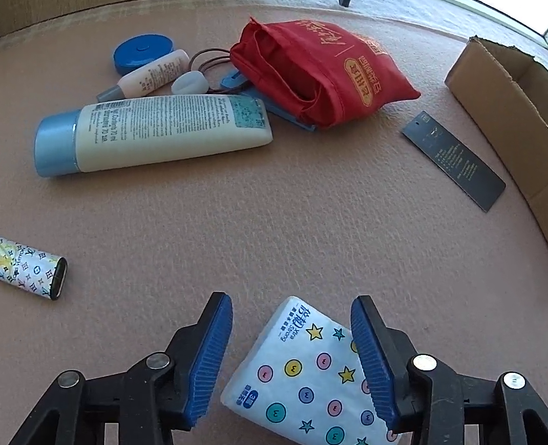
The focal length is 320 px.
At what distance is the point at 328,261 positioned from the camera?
164mm

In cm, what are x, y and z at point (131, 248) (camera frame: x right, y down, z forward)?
(-7.3, 1.4, 15.1)

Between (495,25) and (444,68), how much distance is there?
47.1 cm

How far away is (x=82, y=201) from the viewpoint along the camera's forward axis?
0.157 meters

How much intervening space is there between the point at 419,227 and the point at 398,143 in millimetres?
69

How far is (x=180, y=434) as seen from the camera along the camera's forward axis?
11.4 centimetres

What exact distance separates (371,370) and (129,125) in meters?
0.161

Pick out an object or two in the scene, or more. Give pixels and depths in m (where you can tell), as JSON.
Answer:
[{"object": "patterned lighter", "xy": [14, 262]}, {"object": "white tissue pack", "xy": [316, 390], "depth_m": 0.108}, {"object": "small pink bottle", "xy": [147, 75], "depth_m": 0.186}, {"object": "dark card", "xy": [453, 160], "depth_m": 0.217}, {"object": "red bag", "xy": [320, 72], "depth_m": 0.170}]

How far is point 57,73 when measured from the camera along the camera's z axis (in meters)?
0.203

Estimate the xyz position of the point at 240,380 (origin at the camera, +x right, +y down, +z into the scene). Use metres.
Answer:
(-0.013, 0.060, 0.108)

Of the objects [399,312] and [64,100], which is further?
[64,100]

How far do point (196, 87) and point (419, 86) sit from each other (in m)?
0.209

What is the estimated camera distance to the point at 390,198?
0.190 m

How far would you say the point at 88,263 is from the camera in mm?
143

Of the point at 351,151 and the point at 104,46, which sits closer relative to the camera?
the point at 351,151

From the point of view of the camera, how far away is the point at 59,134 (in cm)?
14.3

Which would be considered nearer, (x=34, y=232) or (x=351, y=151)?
(x=34, y=232)

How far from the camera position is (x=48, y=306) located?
0.128 metres
